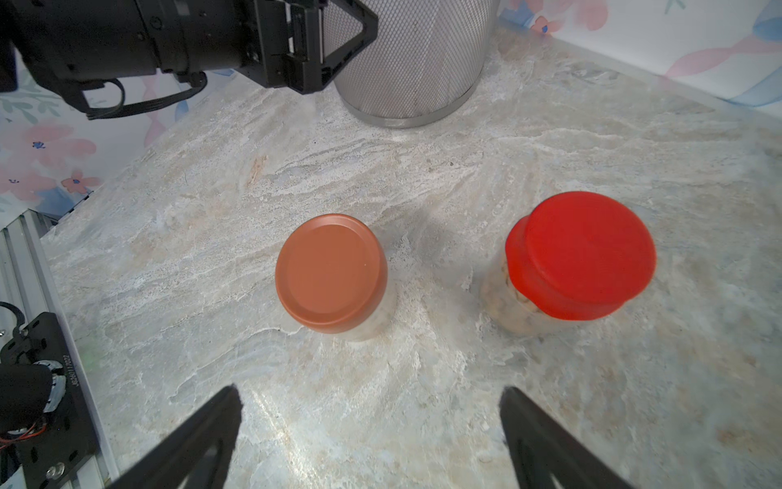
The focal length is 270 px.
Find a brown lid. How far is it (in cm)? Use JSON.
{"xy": [332, 269], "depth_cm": 19.9}
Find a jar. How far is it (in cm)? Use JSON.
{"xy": [574, 263], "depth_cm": 15.3}
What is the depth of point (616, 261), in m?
0.150
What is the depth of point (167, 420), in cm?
28.9
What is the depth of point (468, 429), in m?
0.240
